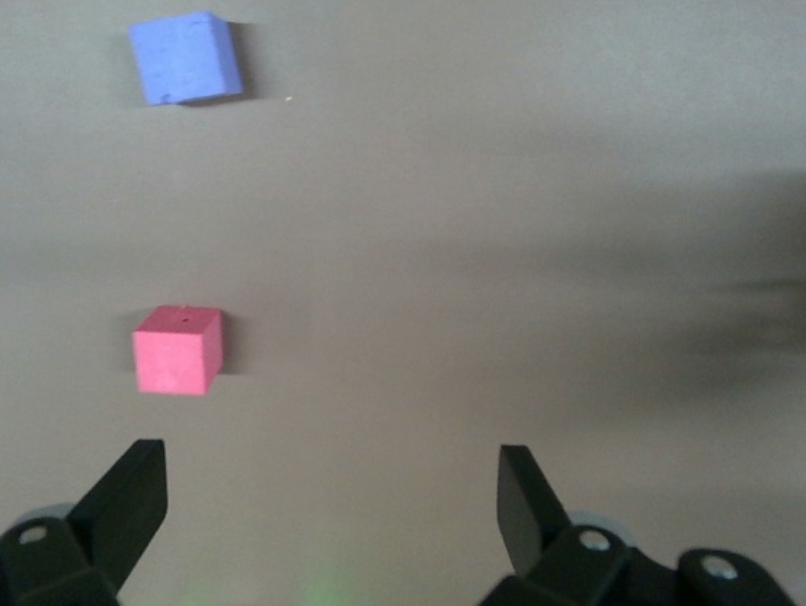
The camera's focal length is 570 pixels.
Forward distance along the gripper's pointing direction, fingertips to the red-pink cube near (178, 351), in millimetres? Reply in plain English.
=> Depth-wise, along the approach, the red-pink cube near (178, 351) lies in front of the fingers by 321 millimetres.
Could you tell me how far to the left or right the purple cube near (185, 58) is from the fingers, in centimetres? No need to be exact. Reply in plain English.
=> The left/right gap between the gripper fingers and the purple cube near (185, 58) measures 13 centimetres to the left.
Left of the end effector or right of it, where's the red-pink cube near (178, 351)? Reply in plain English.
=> Aligning the TCP with the red-pink cube near (178, 351) requires a shift to the left.
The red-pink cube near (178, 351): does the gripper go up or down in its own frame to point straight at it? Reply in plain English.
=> In the gripper's own frame, pointing straight at the red-pink cube near (178, 351) requires the gripper to move down.
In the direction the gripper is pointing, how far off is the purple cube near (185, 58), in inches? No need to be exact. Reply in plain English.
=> Moving straight along its axis, the tool tip reaches the level of the purple cube near (185, 58) after 11 inches.
